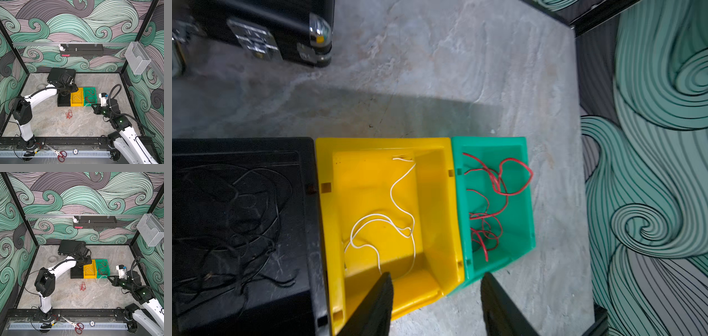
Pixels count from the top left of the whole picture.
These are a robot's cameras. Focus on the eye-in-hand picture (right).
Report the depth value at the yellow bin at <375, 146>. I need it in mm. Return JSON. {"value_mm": 157}
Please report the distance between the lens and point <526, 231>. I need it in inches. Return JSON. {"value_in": 10.2}
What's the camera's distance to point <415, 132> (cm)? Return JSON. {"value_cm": 26.1}
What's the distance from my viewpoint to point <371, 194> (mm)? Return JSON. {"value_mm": 225}
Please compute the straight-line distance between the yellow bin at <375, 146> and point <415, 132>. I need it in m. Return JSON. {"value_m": 0.110}
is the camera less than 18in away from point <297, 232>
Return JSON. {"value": true}
